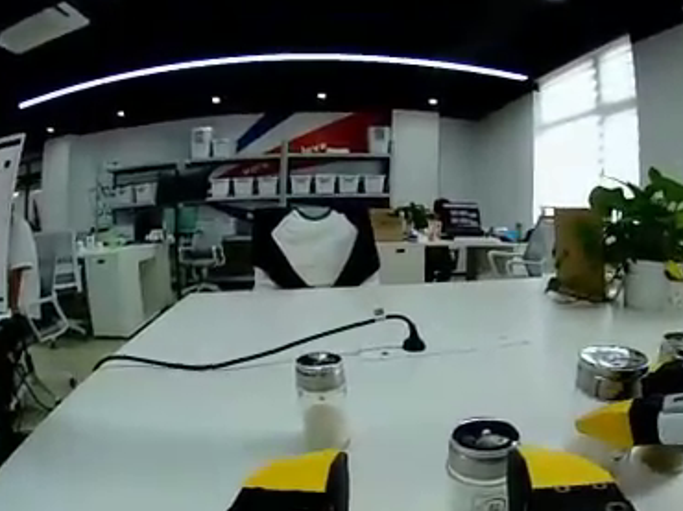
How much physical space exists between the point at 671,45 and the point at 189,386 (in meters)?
3.341

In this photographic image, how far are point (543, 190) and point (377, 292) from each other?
361.8 cm

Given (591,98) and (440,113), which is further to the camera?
(440,113)

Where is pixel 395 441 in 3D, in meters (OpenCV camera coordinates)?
(0.047, 0.180, 0.343)

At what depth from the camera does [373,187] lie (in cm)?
515.6

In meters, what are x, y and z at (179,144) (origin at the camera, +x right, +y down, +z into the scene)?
(-2.440, -1.611, 5.217)

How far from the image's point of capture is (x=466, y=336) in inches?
25.86

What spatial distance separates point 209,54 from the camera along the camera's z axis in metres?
3.695

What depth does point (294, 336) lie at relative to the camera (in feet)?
2.288

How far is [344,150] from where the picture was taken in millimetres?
5288

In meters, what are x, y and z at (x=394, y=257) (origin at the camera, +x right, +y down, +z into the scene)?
(0.404, 0.013, 2.968)

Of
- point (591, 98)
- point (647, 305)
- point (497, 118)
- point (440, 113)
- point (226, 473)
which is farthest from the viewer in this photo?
point (440, 113)

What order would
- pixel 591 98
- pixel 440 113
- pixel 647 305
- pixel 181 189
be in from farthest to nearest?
1. pixel 440 113
2. pixel 181 189
3. pixel 591 98
4. pixel 647 305

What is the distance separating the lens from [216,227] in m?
5.161

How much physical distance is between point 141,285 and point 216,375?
3.344m

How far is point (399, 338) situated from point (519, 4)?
11.086 feet

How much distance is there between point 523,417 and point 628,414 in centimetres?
21.3

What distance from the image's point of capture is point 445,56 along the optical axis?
3921 mm

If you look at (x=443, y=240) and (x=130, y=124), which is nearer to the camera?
(x=443, y=240)

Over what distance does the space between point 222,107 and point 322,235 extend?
15.336 ft

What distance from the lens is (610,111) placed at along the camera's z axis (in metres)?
2.683

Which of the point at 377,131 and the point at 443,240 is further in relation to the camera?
the point at 377,131

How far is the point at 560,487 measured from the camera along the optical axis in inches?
2.45
